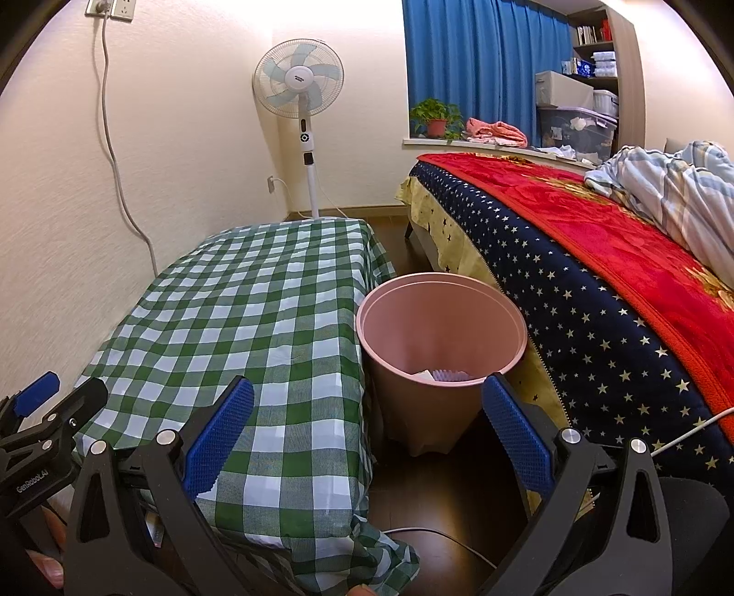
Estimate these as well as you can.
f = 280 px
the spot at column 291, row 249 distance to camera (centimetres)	58.8
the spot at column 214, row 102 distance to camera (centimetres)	67.7
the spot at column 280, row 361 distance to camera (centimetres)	32.1
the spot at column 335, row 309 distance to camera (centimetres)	38.9
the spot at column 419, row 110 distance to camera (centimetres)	151.3
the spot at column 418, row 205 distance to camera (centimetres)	95.8
